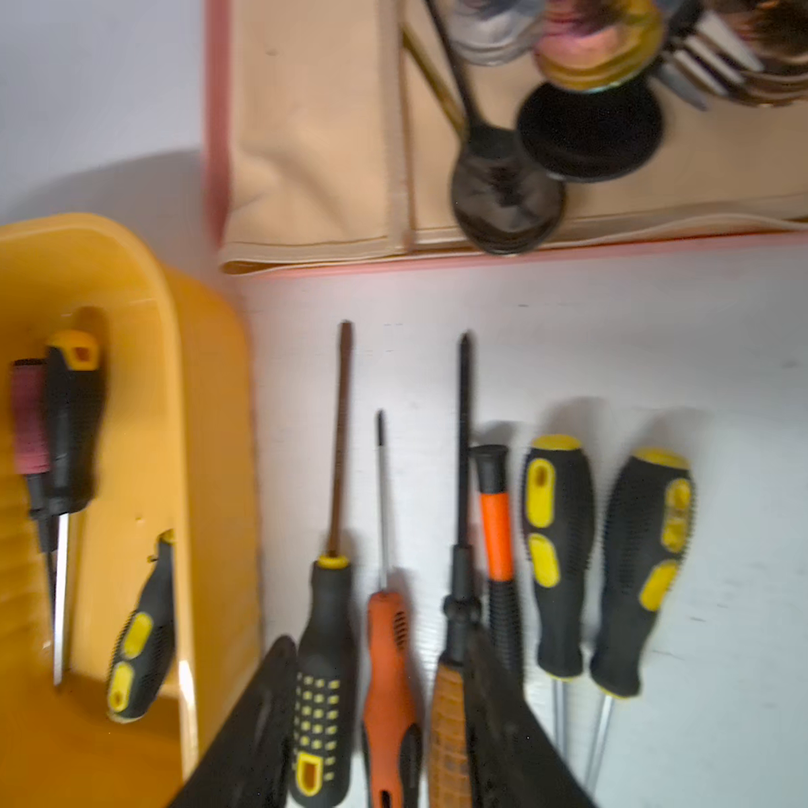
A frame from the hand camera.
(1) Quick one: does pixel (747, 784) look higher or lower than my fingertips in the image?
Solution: lower
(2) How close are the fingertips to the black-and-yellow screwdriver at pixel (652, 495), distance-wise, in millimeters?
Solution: 111mm
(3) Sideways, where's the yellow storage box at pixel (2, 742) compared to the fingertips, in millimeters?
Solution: 186mm left
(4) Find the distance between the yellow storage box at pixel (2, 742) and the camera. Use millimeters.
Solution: 225mm
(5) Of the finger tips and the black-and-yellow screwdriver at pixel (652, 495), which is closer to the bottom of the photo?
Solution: the finger tips
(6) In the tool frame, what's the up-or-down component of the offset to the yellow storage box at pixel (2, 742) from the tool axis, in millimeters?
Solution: 155mm down
